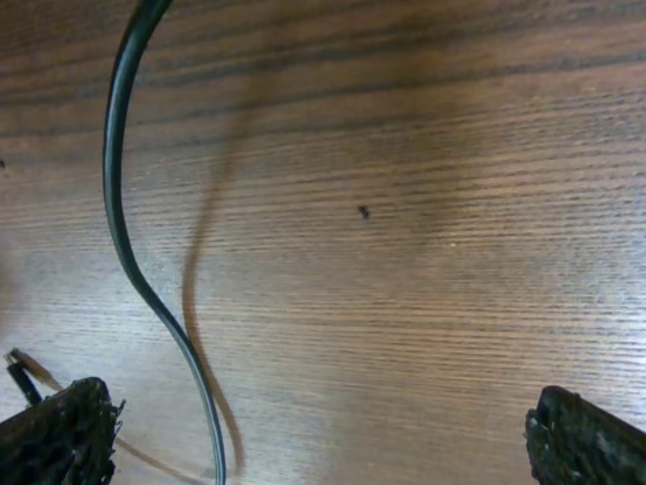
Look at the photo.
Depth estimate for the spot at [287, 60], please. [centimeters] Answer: It's 13 cm away.
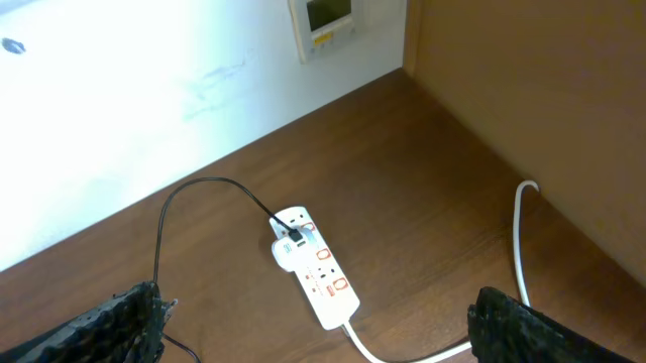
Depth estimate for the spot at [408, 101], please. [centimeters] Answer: It's 70 cm away.
